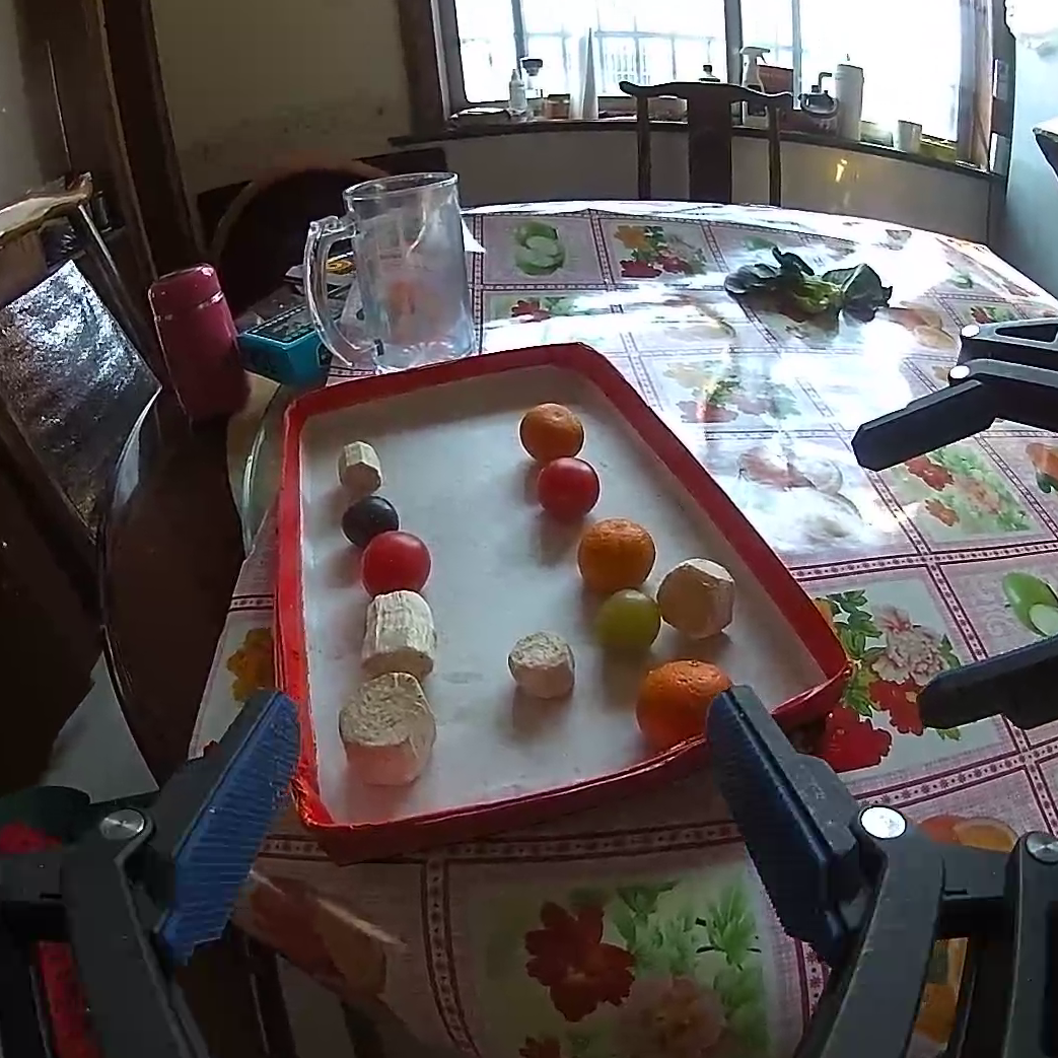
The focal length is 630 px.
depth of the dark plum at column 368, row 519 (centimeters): 30.3
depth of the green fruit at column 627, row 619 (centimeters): 24.1
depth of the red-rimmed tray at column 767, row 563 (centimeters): 25.3
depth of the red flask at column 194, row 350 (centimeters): 47.6
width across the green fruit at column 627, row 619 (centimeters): 2.7
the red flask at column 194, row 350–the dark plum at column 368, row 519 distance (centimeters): 30.1
